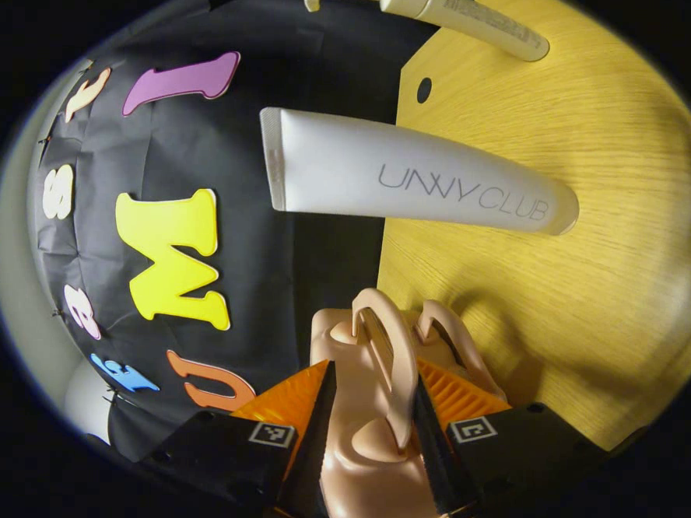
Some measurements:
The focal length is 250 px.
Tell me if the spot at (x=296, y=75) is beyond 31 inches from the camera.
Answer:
No
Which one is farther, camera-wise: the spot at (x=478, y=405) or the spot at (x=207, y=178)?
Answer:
The spot at (x=207, y=178)
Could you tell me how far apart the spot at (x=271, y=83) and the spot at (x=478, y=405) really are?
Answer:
22.2 inches
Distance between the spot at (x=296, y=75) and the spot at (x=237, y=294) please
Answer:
20.2 inches
